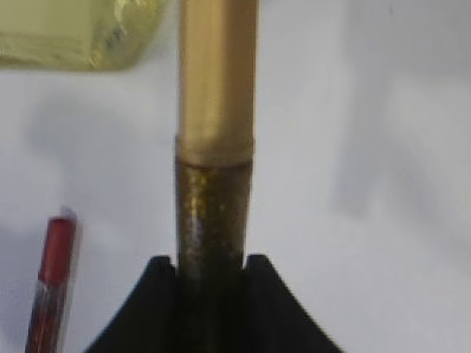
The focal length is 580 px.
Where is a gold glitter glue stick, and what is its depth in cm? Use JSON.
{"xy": [215, 102], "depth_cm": 8.7}
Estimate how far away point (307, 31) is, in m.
0.24
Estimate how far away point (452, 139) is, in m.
0.22
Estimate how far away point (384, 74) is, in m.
0.23
